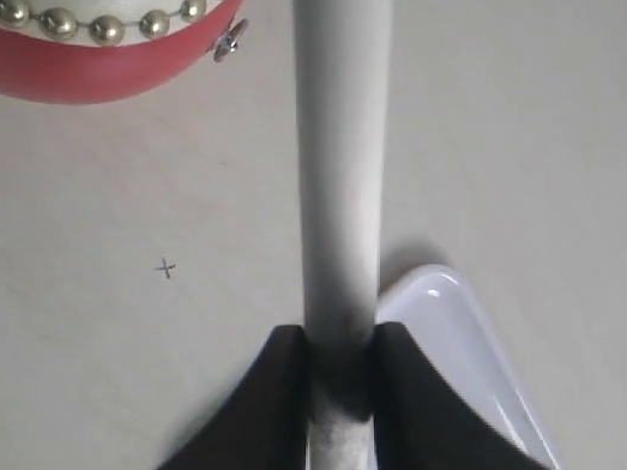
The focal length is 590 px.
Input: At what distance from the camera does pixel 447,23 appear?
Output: 363 mm
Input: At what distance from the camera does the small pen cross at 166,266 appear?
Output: 280 mm
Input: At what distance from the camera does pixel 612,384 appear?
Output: 429 mm
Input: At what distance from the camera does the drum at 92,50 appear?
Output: 173 mm
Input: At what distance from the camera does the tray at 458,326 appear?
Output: 357 mm
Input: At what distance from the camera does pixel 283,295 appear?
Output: 309 mm
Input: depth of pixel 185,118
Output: 286 mm
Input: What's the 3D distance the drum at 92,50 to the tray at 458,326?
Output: 262 mm
